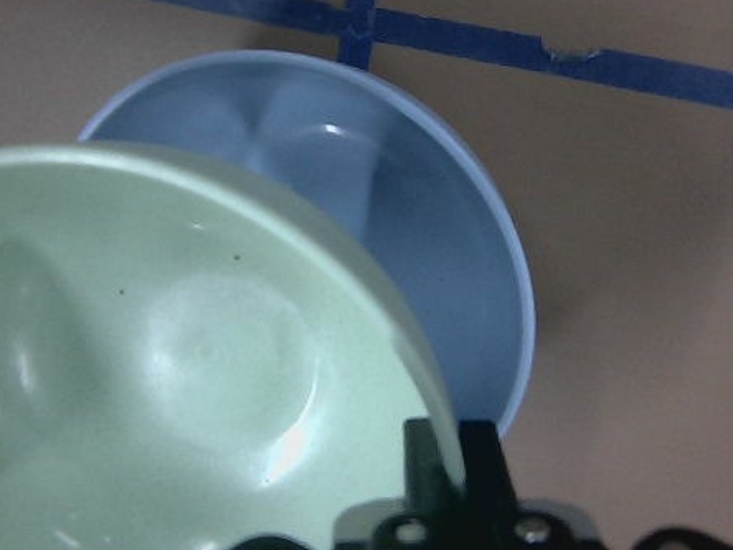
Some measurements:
With a tolerance of 4 cm, is the gripper pointed at the green bowl @ 144,374? (Y/N)

N

Which way in the onboard image, up or down, gets the tool pointing at the blue bowl @ 406,194?

up

I need to line up with the blue bowl @ 406,194. How far sideways? Give it in centimetres. Use signs: + is right.

-0.8

How far does the hand have to reach forward to get level with the green bowl @ 144,374? Give it in centimetres.

3.0

